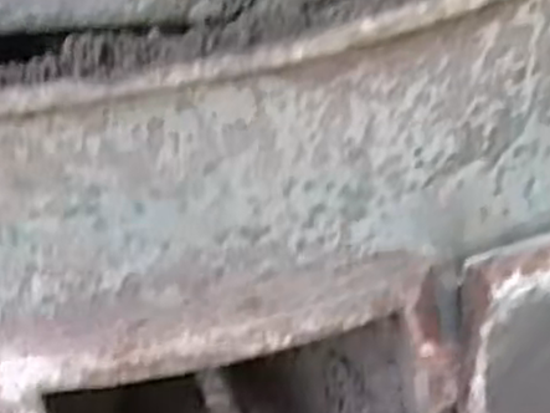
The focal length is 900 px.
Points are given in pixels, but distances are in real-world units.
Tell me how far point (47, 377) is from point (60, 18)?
43.8 centimetres

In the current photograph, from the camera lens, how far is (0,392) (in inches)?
31.04

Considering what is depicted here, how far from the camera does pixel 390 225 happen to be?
30.30 inches

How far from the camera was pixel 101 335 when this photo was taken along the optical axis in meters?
0.761

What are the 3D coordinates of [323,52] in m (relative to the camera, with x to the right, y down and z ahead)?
(0.034, -0.108, 0.639)

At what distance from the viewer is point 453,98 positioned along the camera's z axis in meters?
0.735

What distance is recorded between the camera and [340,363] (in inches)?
39.28

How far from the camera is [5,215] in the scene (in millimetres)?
686

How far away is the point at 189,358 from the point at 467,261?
10.49 inches

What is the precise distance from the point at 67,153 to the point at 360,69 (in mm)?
225

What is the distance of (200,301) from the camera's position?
0.755 metres

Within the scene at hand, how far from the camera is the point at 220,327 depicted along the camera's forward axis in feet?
2.550

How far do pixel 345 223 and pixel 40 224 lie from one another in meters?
0.247

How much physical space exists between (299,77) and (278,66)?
1.26 inches

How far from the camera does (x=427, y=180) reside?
2.496ft

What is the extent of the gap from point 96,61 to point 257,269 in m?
0.234

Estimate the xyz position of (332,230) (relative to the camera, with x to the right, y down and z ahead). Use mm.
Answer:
(48, 20, 750)

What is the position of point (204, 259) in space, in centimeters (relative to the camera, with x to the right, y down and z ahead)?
(-5.7, 4.3, 73.0)
